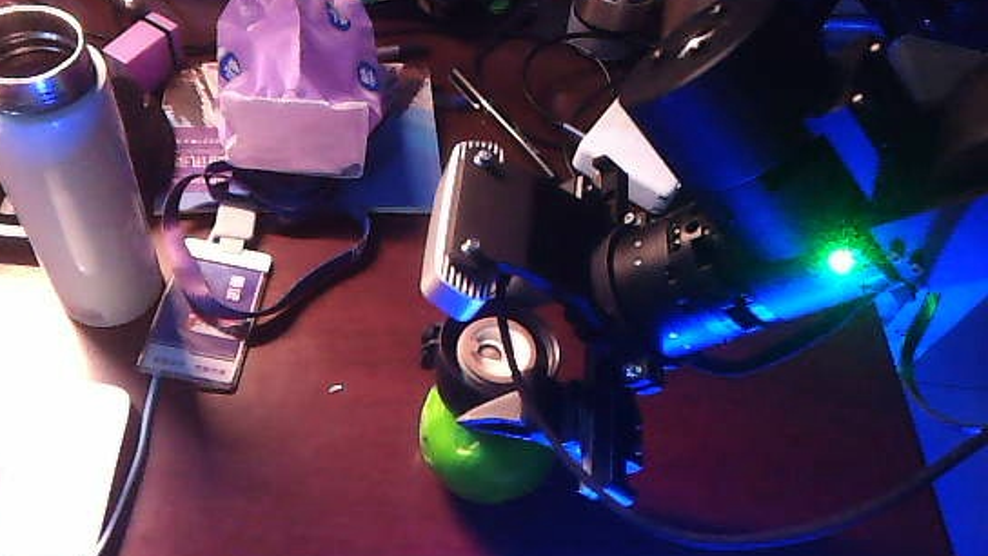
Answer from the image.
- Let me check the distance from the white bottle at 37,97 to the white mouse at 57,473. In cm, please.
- 20.7cm.
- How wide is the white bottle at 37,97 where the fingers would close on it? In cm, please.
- 6.5cm.
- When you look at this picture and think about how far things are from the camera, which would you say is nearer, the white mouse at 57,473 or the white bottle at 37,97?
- The white bottle.
